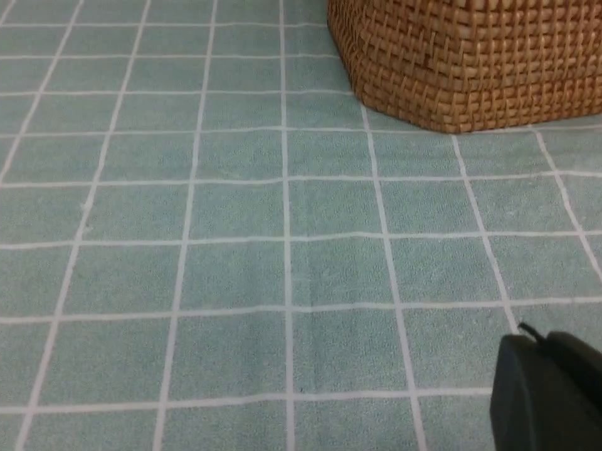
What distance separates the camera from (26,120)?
0.331m

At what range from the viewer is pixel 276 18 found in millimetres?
419

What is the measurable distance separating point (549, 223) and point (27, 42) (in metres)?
0.348

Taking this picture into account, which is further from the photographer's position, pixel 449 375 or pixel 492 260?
pixel 492 260

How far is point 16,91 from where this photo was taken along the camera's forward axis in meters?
0.350

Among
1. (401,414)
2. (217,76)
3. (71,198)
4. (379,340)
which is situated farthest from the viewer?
(217,76)

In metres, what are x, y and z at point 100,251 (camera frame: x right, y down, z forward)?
(-0.093, 0.012, 0.265)

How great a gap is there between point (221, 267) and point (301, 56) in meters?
0.186

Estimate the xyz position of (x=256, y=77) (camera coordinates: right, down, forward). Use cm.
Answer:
(-2.8, -9.6, 36.8)

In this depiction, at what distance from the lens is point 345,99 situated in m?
0.352

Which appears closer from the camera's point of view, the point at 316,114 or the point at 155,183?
the point at 155,183

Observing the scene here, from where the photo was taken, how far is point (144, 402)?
215 millimetres

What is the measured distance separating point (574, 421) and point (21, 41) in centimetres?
41.3

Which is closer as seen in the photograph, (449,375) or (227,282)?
(449,375)

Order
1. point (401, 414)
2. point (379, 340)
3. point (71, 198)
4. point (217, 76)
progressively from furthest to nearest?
point (217, 76) > point (71, 198) > point (379, 340) > point (401, 414)

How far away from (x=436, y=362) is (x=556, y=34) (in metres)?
0.187

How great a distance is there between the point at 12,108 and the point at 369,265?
0.757 feet

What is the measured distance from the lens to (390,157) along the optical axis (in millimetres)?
315

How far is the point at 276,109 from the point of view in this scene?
1.127ft

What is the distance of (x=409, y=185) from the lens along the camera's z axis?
0.300m

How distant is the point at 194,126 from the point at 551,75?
20.3cm

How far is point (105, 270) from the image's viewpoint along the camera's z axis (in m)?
0.258

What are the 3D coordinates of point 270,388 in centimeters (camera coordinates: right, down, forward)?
(-1.2, 6.3, 21.9)
